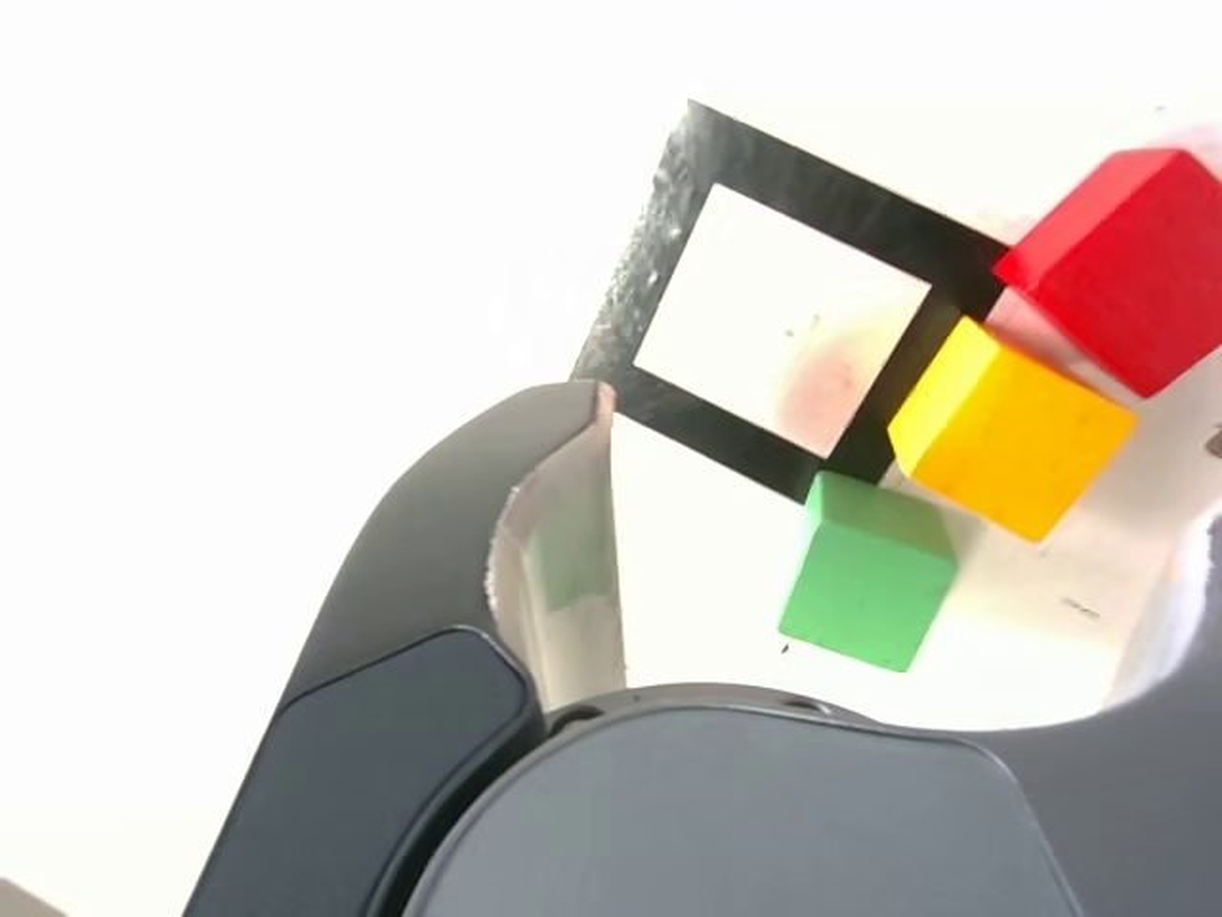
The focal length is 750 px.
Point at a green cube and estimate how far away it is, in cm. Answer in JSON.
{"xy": [881, 568], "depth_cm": 20.9}
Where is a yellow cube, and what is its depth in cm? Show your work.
Pixel: (995, 430)
Edge pixels: (916, 385), (1087, 483)
Span in the image = √((1087 - 916)² + (483 - 385)²) = 197 px
True span ≈ 5.2 cm
Distance = focal length · true span / span in the image = 750 · 5.2 / 197 = 19.8 cm
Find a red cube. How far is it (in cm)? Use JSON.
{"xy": [1121, 266], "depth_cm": 16.8}
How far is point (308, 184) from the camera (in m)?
0.253
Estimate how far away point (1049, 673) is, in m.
0.248
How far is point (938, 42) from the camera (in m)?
0.195
